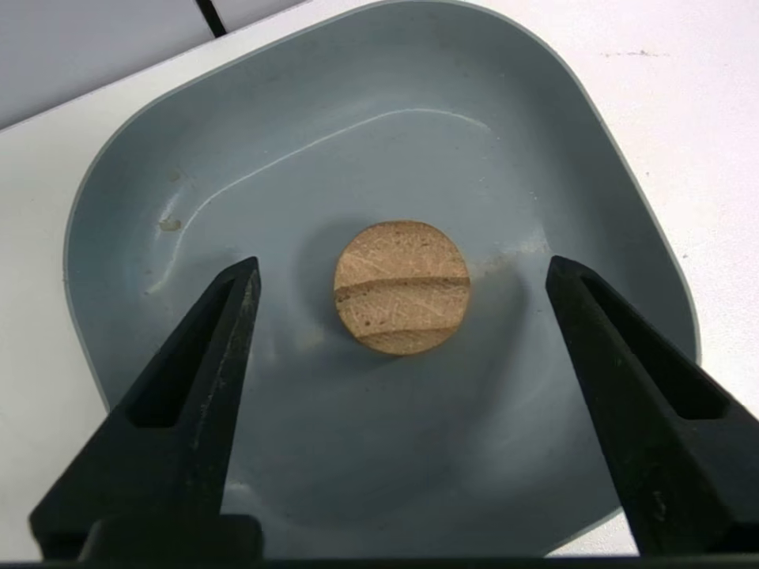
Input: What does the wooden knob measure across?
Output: Around 3.3 cm across.
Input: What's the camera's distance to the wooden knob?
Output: Its depth is about 12.6 cm.
